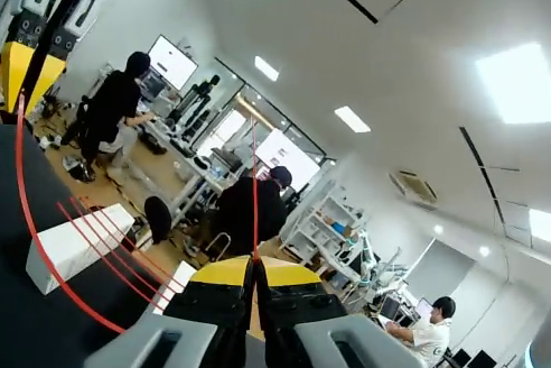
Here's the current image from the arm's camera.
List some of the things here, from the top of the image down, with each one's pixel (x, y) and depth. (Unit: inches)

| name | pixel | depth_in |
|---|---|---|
| computer monitor | [166, 58] | 90.4 |
| ceiling light panel | [263, 66] | 182.4 |
| ceiling light panel | [345, 112] | 144.1 |
| ceiling air conditioner | [412, 186] | 144.1 |
| black office chair | [159, 218] | 43.9 |
| white rectangular block | [69, 253] | 10.5 |
| computer monitor | [390, 306] | 68.0 |
| computer monitor | [423, 309] | 130.0 |

